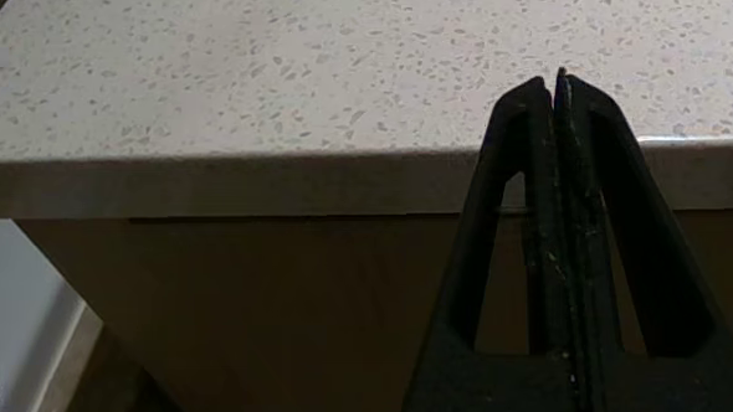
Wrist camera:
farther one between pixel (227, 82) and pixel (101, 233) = pixel (101, 233)
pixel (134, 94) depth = 14 in
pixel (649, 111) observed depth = 11 in
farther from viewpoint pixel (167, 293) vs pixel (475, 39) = pixel (167, 293)
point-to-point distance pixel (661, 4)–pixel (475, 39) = 3 in
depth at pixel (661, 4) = 12 in
